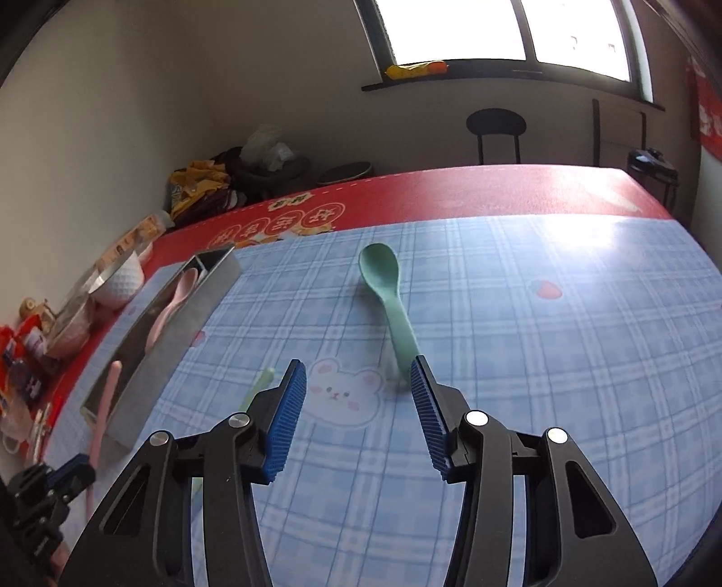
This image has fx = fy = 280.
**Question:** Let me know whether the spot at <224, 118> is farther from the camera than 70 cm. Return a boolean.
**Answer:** True

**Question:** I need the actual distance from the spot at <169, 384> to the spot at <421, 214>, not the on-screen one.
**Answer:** 35.6 cm.

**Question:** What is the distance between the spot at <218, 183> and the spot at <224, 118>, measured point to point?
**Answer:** 52.8 cm.

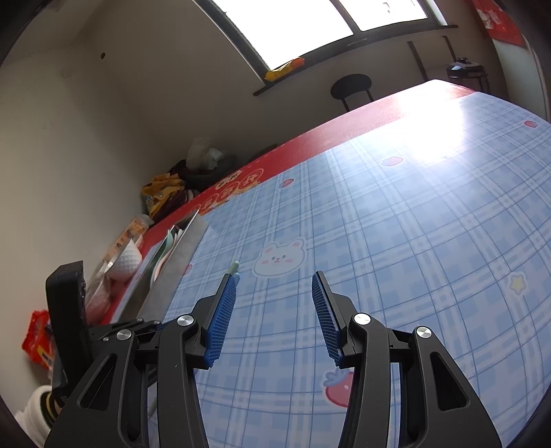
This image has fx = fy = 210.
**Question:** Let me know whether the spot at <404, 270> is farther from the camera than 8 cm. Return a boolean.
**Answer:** True

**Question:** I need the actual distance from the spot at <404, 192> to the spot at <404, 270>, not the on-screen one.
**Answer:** 9.3 cm.

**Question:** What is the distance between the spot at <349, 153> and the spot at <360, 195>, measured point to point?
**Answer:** 12.3 cm.

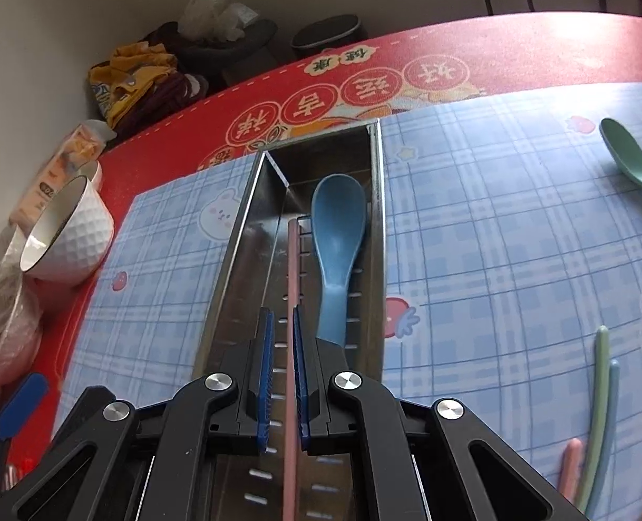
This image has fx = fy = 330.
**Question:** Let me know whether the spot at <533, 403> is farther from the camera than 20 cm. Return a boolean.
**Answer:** False

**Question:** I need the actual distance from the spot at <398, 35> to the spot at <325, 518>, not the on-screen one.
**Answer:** 50.1 cm.

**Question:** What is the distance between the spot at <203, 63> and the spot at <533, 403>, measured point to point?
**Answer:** 94.7 cm.

